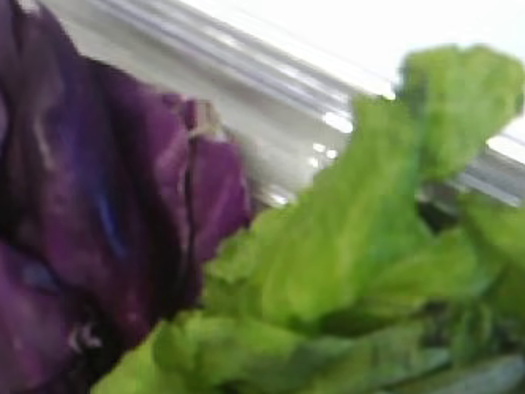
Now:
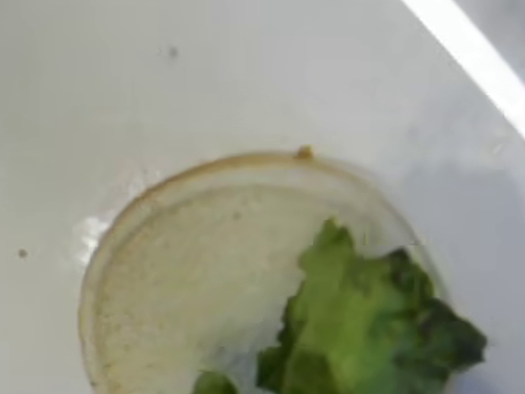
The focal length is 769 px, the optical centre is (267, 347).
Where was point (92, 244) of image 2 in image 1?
out of view
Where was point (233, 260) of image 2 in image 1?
out of view
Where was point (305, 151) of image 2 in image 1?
out of view
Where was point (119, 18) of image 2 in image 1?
out of view
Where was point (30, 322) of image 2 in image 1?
out of view
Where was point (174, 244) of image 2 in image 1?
out of view
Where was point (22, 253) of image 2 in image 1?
out of view
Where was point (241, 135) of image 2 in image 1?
out of view
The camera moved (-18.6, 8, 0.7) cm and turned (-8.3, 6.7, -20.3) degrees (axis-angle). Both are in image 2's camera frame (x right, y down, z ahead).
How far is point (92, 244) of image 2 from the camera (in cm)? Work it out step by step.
Same point in image 1: out of view, so can't triangulate
Estimated depth ~ 19.6 cm
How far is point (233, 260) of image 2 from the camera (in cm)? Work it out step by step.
Same point in image 1: out of view, so can't triangulate
Estimated depth ~ 18.5 cm
